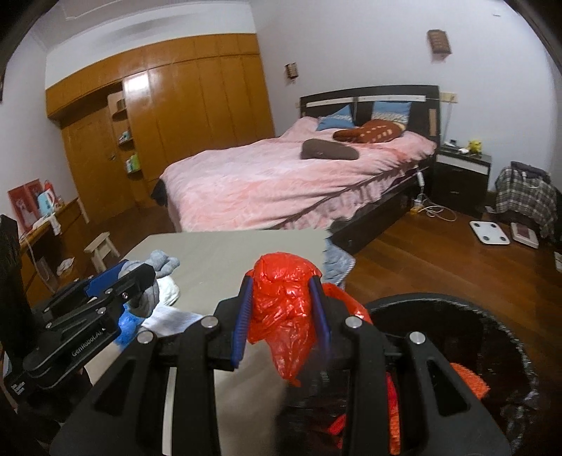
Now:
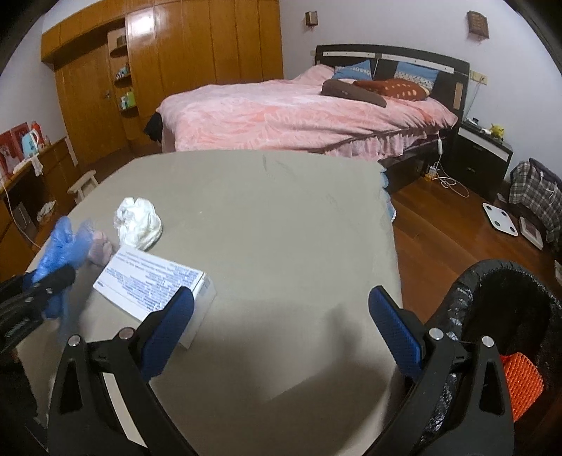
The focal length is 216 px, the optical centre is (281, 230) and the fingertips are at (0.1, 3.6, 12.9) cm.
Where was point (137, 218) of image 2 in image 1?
[164, 287]
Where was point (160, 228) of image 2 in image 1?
[178, 292]
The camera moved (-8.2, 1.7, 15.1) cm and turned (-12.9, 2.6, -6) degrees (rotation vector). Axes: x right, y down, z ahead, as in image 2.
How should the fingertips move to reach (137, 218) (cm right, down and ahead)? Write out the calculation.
Same point in image 1: (164, 287)
Lens distortion: too large to triangulate
Estimated depth: about 19.4 cm
Right of the camera: about -15.5 cm
Down from the camera: about -1.3 cm
From the fingertips = (right, down, depth) - fingertips = (-15.5, -1.3, 19.4) - (0.1, 3.6, 12.9) = (-15.6, -4.9, 6.5) cm
If I closed now, would that point be between the fingertips? no
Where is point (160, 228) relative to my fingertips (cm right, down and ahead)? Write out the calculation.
Same point in image 1: (178, 292)
Lens distortion: too large to triangulate
Estimated depth: about 21.6 cm
Right of the camera: about -13.8 cm
Down from the camera: about -0.2 cm
From the fingertips = (right, down, depth) - fingertips = (-13.8, -0.2, 21.6) - (0.1, 3.6, 12.9) = (-13.9, -3.8, 8.7) cm
If I closed now, would that point be between the fingertips? no
